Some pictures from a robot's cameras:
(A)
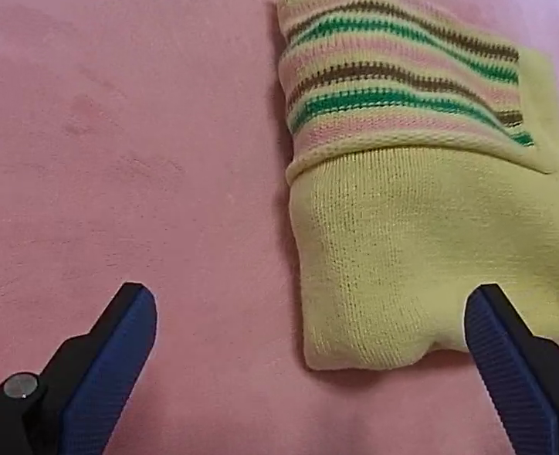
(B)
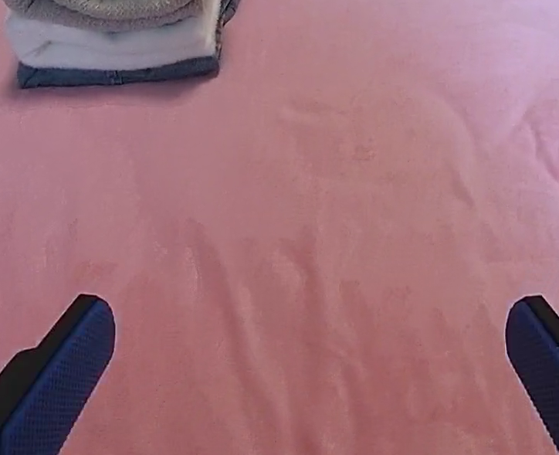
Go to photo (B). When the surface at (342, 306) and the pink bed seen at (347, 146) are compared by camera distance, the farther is the pink bed seen at (347, 146).
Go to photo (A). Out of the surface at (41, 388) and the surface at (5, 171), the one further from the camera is the surface at (5, 171).
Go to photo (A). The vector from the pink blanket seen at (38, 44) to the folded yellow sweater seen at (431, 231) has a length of 22.1 cm.
